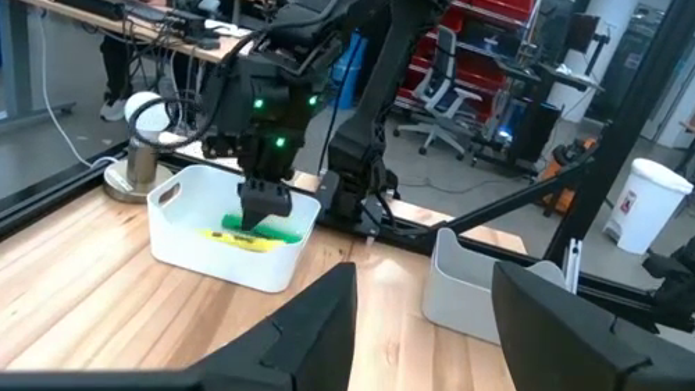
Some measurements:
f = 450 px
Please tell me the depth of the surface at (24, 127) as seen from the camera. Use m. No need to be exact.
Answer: 2.62 meters
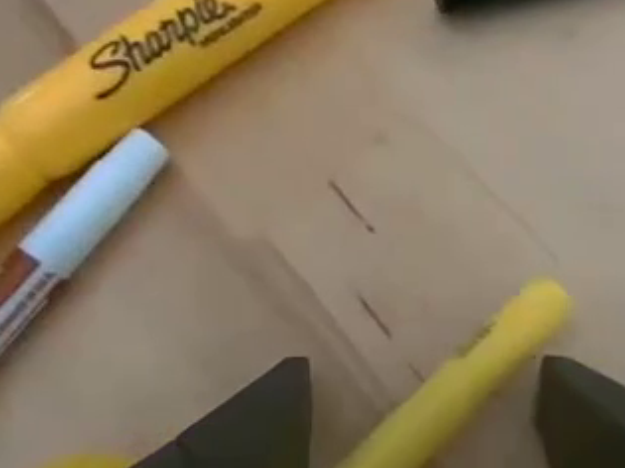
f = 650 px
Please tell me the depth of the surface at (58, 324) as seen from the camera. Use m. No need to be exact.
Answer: 0.12 meters
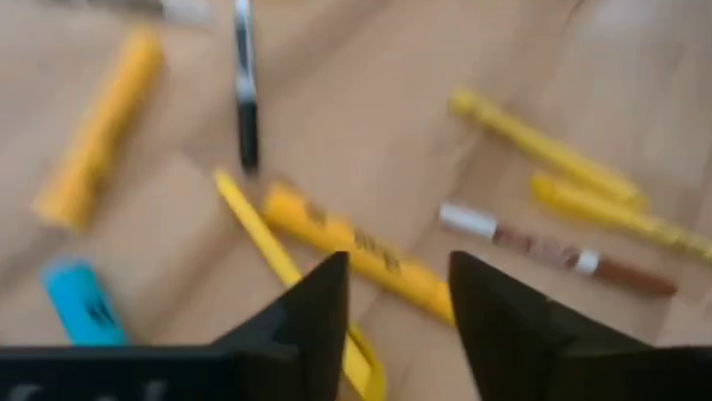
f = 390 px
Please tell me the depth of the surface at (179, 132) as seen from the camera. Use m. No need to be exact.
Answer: 0.22 meters
